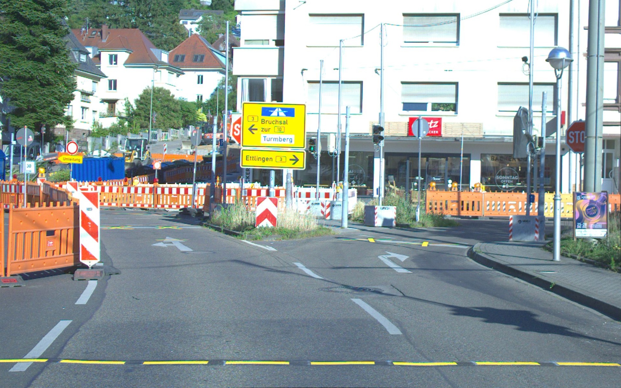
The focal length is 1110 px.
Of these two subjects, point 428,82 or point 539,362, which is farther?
point 428,82

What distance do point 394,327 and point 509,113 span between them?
38.1m

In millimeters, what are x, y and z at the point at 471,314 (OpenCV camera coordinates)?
(1813, 1379, 12343)

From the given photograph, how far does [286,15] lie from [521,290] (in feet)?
121

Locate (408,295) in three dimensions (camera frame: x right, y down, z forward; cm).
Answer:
(133, 139, 1469)

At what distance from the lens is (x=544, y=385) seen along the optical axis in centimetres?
829

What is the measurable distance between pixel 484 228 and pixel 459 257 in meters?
12.5

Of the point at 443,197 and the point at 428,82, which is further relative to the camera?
the point at 428,82

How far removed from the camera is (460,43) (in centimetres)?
4865

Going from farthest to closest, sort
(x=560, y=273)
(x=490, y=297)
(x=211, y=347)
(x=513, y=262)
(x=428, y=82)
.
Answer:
(x=428, y=82) > (x=513, y=262) > (x=560, y=273) > (x=490, y=297) > (x=211, y=347)

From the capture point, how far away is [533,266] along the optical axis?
60.7 feet

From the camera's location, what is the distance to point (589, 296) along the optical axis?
14.0 meters

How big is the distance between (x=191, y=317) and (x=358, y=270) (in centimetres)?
723

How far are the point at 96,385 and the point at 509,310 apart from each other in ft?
20.4

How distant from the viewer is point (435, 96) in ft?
160

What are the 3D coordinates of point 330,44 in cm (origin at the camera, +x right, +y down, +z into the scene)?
(98, -647, 4966)

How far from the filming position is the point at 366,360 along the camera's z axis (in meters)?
9.43

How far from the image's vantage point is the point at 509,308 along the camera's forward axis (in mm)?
12999

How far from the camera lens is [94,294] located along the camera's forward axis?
1408 centimetres

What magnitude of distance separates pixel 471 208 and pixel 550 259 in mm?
22311

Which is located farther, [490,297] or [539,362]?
[490,297]

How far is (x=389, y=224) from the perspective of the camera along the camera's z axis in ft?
107

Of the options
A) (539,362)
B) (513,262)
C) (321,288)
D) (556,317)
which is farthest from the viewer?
(513,262)
